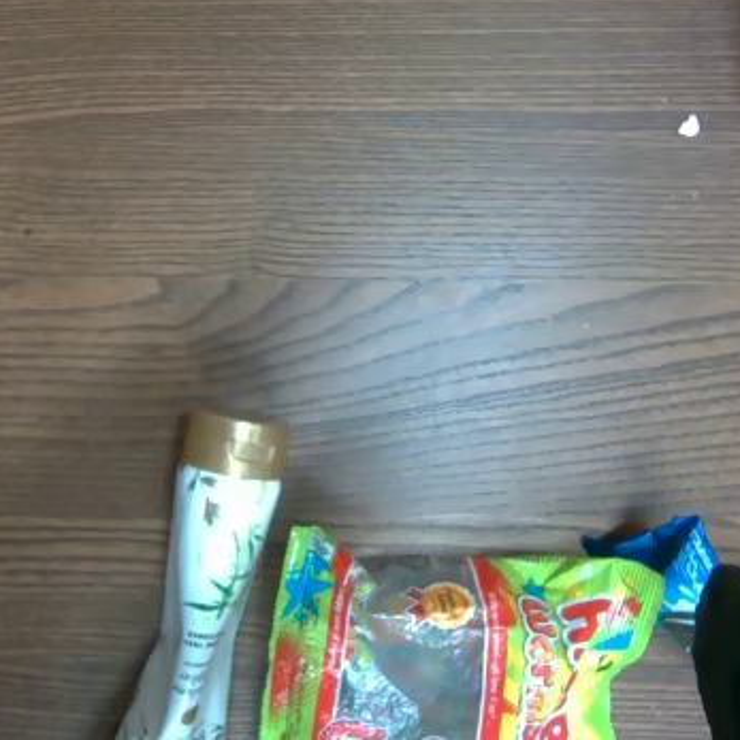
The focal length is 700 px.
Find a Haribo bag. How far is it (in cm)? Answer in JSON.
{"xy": [451, 647], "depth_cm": 30.6}
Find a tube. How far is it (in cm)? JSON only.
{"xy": [231, 444], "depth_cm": 30.3}
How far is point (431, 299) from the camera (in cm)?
35.7
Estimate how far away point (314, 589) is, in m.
0.314
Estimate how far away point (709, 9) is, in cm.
36.8
